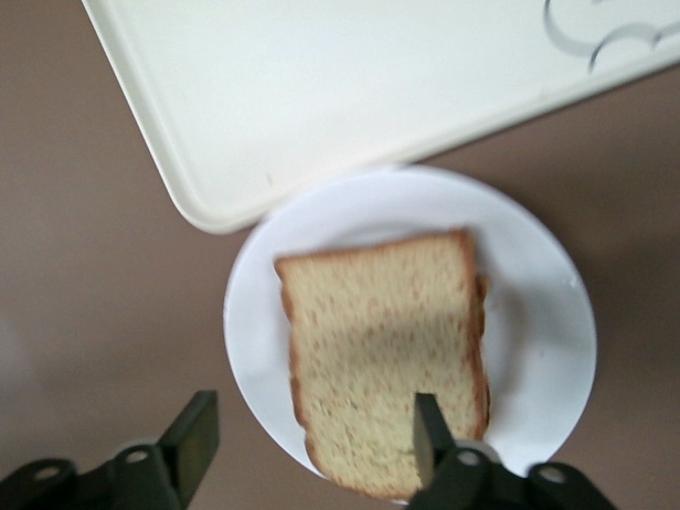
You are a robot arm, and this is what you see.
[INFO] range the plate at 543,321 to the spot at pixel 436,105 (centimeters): 13.9
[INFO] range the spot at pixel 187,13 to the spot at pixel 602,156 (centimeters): 26.5
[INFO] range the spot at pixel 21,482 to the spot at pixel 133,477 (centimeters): 2.4
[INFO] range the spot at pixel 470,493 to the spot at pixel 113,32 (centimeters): 33.1
